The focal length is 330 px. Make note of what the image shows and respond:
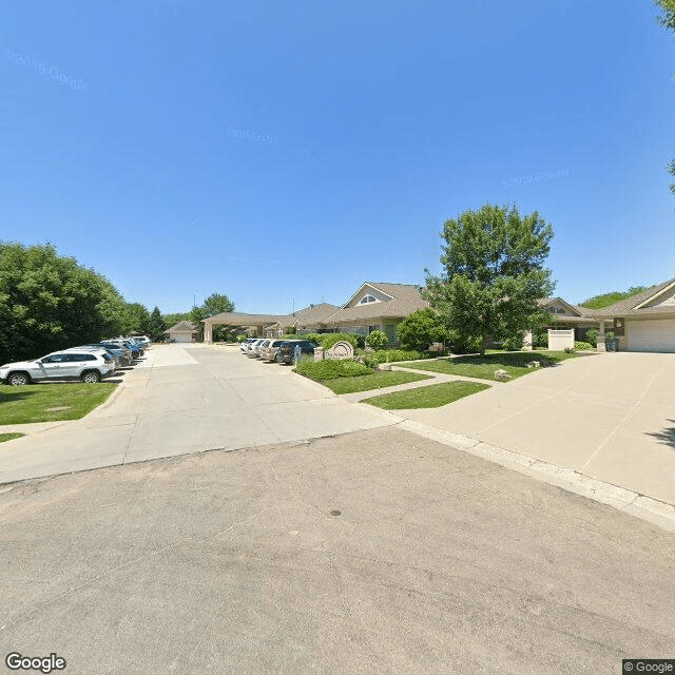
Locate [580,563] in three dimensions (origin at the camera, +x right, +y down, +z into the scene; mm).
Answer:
(2439, 2270, 3318)

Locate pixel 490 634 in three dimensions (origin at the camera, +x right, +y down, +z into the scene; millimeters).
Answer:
(1174, 2272, 2531)

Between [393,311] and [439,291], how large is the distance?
8161 millimetres

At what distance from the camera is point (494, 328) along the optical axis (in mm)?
18688

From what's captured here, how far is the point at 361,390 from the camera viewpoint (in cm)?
1299

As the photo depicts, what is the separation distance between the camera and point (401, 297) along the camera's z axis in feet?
103

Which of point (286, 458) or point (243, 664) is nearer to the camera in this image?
point (243, 664)

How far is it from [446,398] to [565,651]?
8.80 meters

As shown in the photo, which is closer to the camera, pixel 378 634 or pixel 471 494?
pixel 378 634

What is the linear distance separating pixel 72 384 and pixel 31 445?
10.7 metres

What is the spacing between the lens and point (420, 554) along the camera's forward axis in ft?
11.4

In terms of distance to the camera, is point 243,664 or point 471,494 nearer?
point 243,664

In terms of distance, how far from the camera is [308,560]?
134 inches

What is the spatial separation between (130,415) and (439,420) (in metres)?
8.87

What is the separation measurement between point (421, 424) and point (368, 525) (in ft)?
15.7

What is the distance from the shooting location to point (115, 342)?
1292 inches

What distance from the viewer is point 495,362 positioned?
19.1m

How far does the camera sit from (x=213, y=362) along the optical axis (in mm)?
26031

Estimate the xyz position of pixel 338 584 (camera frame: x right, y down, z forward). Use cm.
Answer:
(0, 229, 306)

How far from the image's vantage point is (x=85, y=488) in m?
5.11

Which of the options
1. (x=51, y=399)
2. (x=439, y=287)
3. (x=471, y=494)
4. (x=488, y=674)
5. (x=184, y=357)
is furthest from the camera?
(x=184, y=357)

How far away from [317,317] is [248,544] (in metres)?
40.7

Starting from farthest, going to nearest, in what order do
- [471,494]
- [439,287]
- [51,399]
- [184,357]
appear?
[184,357] → [439,287] → [51,399] → [471,494]
